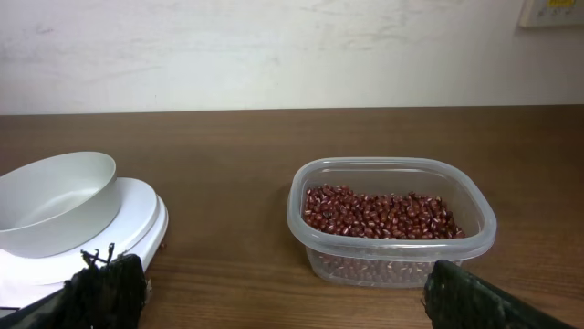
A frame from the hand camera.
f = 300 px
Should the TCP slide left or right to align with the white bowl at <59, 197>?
Left.

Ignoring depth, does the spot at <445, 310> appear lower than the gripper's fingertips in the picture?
Yes.

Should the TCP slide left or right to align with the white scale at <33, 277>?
Left.

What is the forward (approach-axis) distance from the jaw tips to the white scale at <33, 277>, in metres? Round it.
0.11 metres.

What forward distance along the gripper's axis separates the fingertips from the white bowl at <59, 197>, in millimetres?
204 millimetres.

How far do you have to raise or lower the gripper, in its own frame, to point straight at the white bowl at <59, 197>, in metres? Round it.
Down 0.10 metres.

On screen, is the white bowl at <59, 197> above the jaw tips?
Yes.

